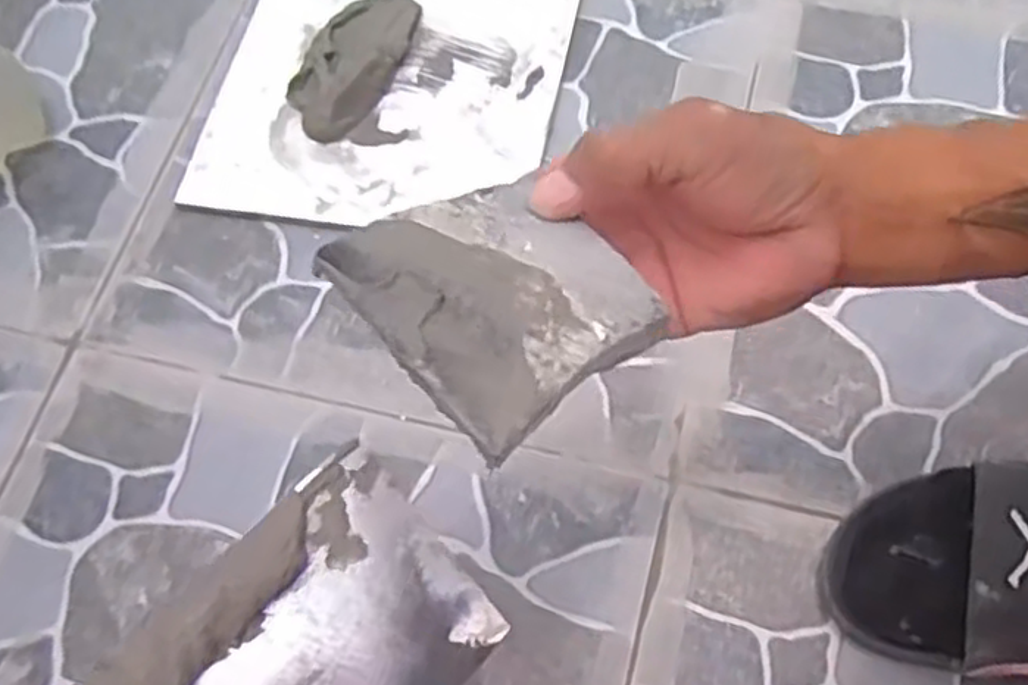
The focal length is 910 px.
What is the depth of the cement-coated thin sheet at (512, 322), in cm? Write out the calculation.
Endpoints: (336, 236), (522, 444)
Real size ≈ 8.6 cm
Size in pixels = √((522 - 336)² + (444 - 236)²) = 279 px
Distance from the camera = focal length × real size / size in pixels = 910 × 8.6 / 279 = 28.1 cm
